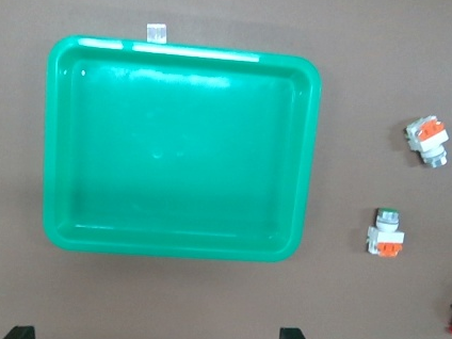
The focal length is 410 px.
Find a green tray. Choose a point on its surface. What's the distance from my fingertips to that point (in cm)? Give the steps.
Where the fingertips would meet: pixel (158, 336), depth: about 16.4 cm
Green tray: pixel (179, 146), depth: about 53.7 cm
Ahead = object depth - fingertip depth = 53.7 - 16.4 = 37.3 cm
Right of the fingertips: about 0.4 cm
Down from the fingertips: about -10.6 cm
Distance = sqrt(ahead^2 + right^2 + down^2) = sqrt(37.3^2 + 0.4^2 + (-10.6)^2) = 38.8 cm
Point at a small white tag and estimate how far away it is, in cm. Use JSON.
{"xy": [156, 29], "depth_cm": 51.0}
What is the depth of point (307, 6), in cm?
51.7
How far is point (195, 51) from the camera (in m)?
0.49
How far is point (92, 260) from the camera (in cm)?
55.7
